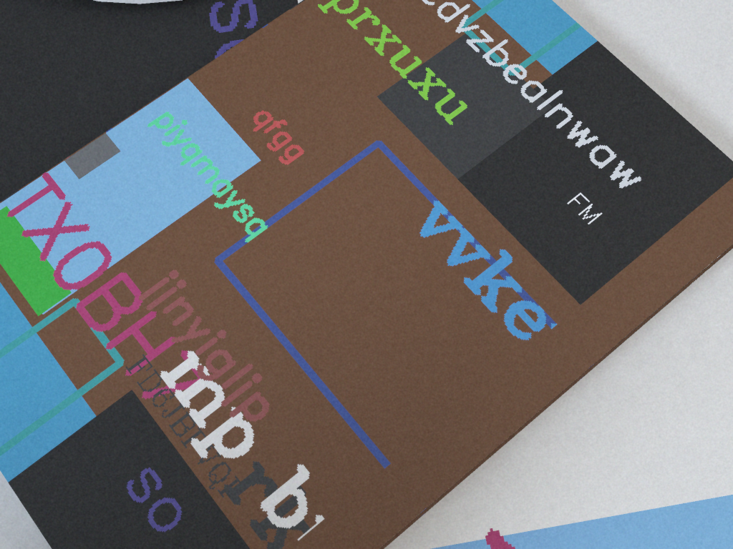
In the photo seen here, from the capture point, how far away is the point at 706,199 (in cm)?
22.9

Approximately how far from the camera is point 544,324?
21.7 cm

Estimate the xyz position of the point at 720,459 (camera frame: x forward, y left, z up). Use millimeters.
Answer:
(215, -85, -44)

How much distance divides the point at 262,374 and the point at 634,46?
14.4 cm

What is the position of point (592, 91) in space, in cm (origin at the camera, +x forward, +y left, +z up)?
(24.1, -6.1, 4.9)

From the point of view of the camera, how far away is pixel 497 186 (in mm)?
231

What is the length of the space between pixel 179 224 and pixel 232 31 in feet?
0.228

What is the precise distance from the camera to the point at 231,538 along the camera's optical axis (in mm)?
200

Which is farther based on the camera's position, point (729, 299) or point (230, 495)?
point (729, 299)

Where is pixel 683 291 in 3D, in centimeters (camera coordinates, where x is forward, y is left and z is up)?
(23.1, -8.2, -0.4)

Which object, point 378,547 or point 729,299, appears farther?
point 729,299

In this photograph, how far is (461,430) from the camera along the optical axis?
208 millimetres

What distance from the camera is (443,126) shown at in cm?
23.8

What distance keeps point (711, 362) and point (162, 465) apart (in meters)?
0.136

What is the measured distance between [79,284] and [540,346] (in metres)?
0.114

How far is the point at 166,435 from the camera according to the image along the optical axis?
0.684 ft

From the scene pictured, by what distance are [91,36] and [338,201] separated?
0.096 m

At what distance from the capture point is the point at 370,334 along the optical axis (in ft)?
0.711

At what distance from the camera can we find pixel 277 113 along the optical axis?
0.789ft

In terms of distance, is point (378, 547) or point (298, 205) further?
point (298, 205)

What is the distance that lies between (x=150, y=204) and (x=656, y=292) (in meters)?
0.129
